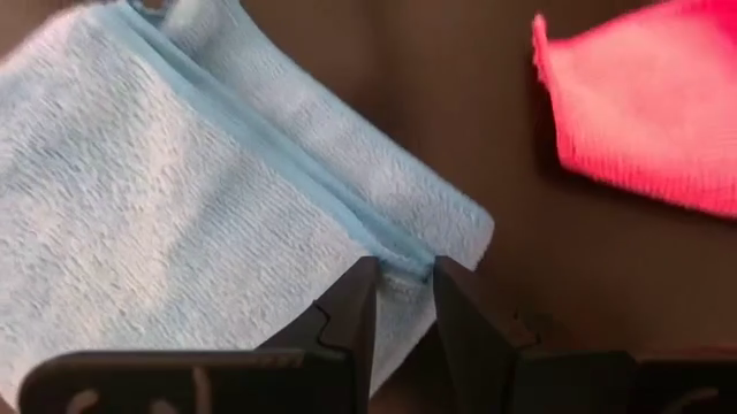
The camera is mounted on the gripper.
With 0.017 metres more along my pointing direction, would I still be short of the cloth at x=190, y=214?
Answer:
yep
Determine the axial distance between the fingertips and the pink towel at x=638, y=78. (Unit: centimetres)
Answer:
3 centimetres
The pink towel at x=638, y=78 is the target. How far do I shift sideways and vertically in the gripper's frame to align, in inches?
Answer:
right by 3 inches, up by 2 inches
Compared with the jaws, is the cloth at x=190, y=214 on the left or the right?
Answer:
left
